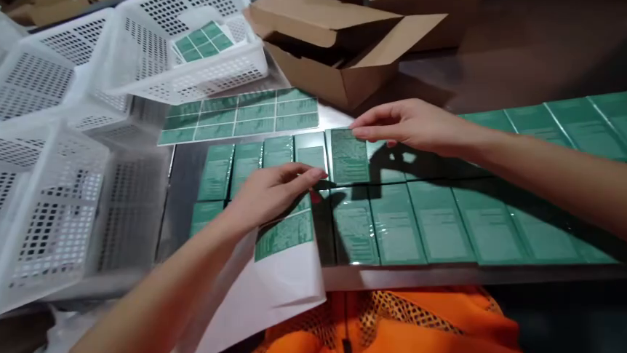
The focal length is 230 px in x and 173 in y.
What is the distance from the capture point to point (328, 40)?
0.739 feet

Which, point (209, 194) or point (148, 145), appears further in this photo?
point (148, 145)

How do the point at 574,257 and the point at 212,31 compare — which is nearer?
the point at 574,257

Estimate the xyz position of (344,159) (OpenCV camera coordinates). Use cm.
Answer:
(3.6, -2.6, 25.9)

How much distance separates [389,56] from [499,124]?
19.3cm

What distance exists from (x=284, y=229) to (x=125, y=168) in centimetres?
49.9

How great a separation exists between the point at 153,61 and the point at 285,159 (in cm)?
49.2

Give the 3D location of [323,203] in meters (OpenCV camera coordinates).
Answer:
(0.014, 0.047, 0.321)

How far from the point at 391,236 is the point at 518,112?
0.905 feet

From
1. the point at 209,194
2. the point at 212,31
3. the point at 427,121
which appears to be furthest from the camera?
the point at 212,31

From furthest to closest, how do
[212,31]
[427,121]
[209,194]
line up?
[212,31] > [209,194] > [427,121]

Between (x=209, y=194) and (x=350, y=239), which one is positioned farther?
(x=209, y=194)

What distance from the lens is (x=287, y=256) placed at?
21.8 cm

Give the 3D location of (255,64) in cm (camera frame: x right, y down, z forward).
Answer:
(-10.8, -27.8, 40.5)

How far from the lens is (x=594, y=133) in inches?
10.05

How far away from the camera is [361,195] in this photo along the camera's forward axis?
1.008ft

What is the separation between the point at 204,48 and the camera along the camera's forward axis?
554 millimetres

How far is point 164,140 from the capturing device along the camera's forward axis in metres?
0.48

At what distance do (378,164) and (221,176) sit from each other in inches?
9.69

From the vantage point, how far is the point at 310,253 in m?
0.20

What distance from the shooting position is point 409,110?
218 mm

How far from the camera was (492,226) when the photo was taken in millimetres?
261

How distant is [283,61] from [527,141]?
383 mm
